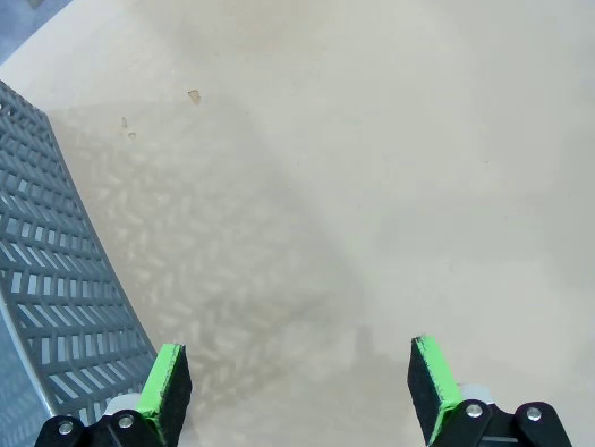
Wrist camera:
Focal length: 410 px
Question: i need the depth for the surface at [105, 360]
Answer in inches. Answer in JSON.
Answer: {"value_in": 7.6}

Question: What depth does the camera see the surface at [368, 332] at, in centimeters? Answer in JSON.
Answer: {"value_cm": 24.1}

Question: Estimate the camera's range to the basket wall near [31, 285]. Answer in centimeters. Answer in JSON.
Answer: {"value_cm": 16.5}

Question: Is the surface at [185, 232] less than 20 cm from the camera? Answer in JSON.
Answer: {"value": false}

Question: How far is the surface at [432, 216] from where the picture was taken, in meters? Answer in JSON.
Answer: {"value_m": 0.247}

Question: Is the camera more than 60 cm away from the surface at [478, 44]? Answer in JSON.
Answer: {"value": false}

